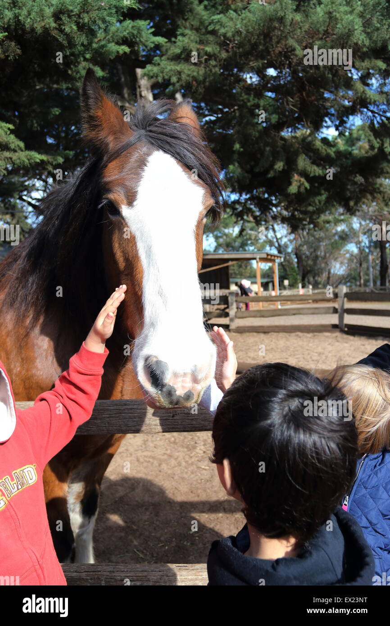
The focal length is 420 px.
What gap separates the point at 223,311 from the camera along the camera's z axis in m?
16.1

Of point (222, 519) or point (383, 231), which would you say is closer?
point (222, 519)

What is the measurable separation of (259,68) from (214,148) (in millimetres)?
1411

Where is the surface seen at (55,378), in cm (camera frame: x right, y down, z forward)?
(-74, 35, 219)

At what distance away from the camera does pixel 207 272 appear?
87.9 feet

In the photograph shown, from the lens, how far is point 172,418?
221 cm

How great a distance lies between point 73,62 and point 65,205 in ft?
14.6

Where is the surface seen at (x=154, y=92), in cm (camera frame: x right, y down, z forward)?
(-81, -437, 826)

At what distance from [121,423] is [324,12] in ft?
20.3

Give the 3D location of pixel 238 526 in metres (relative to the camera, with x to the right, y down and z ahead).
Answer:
(0.41, 1.98, 3.85)

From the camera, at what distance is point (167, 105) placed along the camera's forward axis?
2381 mm

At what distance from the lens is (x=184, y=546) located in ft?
11.7

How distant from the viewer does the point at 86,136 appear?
2.18m

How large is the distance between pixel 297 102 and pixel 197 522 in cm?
681

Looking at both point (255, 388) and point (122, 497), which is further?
point (122, 497)

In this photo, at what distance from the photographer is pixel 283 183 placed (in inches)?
316

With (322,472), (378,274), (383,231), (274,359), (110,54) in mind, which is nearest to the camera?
(322,472)

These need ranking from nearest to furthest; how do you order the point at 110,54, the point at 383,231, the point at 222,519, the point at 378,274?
the point at 222,519
the point at 110,54
the point at 383,231
the point at 378,274

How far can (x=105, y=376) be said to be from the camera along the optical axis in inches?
92.0

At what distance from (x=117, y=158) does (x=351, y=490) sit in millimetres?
1721

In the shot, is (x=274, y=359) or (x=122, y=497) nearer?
(x=122, y=497)

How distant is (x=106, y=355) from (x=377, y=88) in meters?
7.57

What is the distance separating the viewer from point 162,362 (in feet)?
4.72
